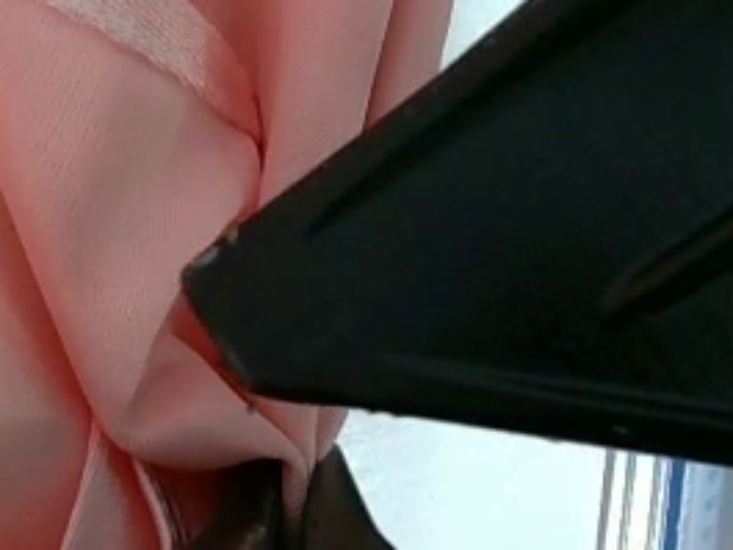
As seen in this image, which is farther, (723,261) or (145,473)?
(145,473)

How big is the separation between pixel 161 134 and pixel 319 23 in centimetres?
2.8

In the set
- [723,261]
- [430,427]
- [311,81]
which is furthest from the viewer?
[430,427]

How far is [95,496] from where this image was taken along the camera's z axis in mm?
119

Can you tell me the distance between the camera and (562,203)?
85 millimetres

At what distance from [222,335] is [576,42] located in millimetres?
36

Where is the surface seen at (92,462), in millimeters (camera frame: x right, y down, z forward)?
(-31, 21, 119)

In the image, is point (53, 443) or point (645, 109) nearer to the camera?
point (645, 109)

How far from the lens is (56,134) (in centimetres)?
11.1

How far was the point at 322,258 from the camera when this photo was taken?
0.289 feet

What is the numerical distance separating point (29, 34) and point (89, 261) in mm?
24

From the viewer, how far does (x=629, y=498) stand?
12.63 inches

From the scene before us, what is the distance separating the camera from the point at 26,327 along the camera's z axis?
0.114 meters

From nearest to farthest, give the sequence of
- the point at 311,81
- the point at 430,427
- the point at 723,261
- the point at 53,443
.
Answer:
the point at 723,261 → the point at 53,443 → the point at 311,81 → the point at 430,427

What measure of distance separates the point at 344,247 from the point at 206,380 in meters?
0.041

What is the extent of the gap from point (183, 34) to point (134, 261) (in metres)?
0.028

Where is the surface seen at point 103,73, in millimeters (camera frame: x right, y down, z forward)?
(-28, -22, 116)

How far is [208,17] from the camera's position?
0.136 meters

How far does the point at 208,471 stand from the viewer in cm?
12.9

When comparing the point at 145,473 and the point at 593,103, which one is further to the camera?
the point at 145,473

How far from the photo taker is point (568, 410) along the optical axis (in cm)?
8.4

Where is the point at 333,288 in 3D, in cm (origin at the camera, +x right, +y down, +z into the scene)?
(-0.3, 0.1, 8.8)
